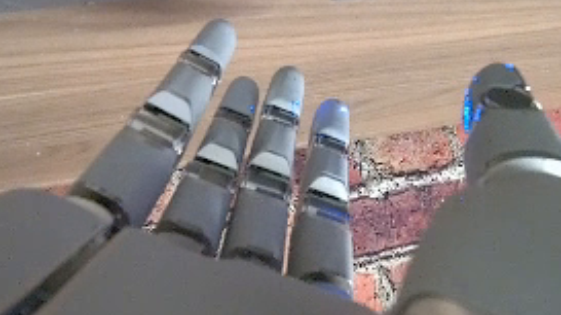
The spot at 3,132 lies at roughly 32 centimeters from the camera.
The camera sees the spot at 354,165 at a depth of 48 centimeters.
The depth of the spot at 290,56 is 29 centimeters.
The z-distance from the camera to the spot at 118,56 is 26 centimeters.
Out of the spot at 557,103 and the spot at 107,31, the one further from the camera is the spot at 557,103.
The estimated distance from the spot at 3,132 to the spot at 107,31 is 13 centimeters.
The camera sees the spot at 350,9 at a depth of 26 centimeters.
